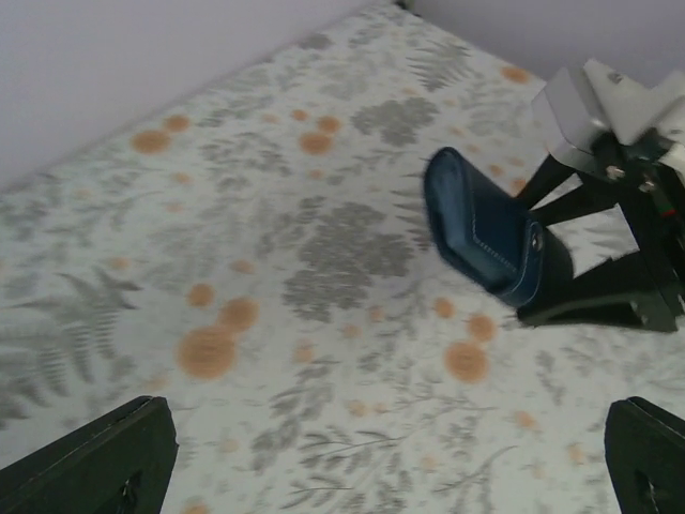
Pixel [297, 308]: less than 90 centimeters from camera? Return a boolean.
true

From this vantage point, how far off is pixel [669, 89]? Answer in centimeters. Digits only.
15

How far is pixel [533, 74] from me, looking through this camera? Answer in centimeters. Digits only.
71

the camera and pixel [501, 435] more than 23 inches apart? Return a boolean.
false

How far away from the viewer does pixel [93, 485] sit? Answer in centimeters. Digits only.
7

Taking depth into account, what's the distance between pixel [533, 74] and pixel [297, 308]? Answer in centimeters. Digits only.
56

